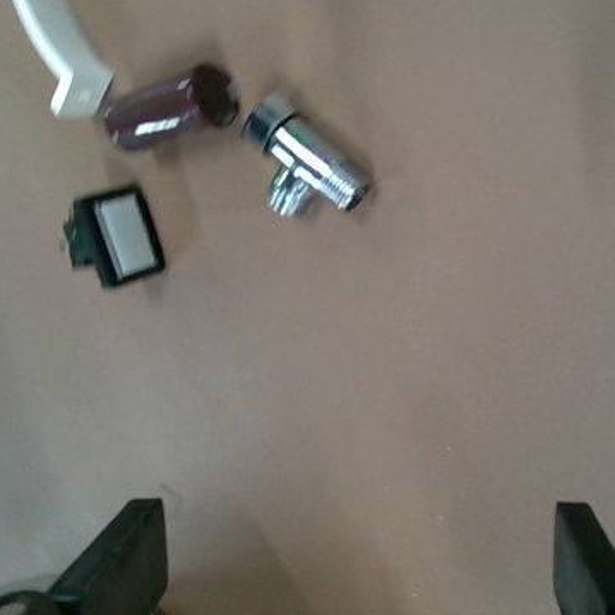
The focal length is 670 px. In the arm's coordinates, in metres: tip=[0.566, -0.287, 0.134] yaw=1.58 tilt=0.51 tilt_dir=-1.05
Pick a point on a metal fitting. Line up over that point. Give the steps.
Metal fitting: pixel (314, 170)
Spot straight below the gripper: (519, 338)
Error right in the image ~ -0.085 m
Error up in the image ~ 0.070 m
Image right, in the arm's axes = (cos(yaw), sin(yaw)) = (cos(1.58), sin(1.58)) = (-0.009, 1.000)
Image up, in the arm's axes = (-sin(yaw), cos(yaw)) = (-1.000, -0.009)
Move = error right * image right + error up * image up = -0.085 * (-0.009, 1.000) + 0.070 * (-1.000, -0.009) = (-0.069, -0.086) m
Goal = tip + move = (0.566, -0.287) + (-0.069, -0.086) = (0.497, -0.373) m
Distance to move = sqrt((-0.069)**2 + (-0.086)**2) = 0.110 m
Already lined up (within 0.02 m)? 0.110 >= 0.02, so no
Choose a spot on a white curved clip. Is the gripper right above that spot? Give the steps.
White curved clip: pixel (74, 91)
Spot straight below the gripper: (519, 338)
Error right in the image ~ -0.224 m
Error up in the image ~ 0.101 m
Image right, in the arm's axes = (cos(yaw), sin(yaw)) = (cos(1.58), sin(1.58)) = (-0.009, 1.000)
Image up, in the arm's axes = (-sin(yaw), cos(yaw)) = (-1.000, -0.009)
Move = error right * image right + error up * image up = -0.224 * (-0.009, 1.000) + 0.101 * (-1.000, -0.009) = (-0.099, -0.225) m
Goal = tip + move = (0.566, -0.287) + (-0.099, -0.225) = (0.467, -0.512) m
Distance to move = sqrt((-0.099)**2 + (-0.225)**2) = 0.246 m
Lined up (within 0.02 m)? 0.246 >= 0.02, so no
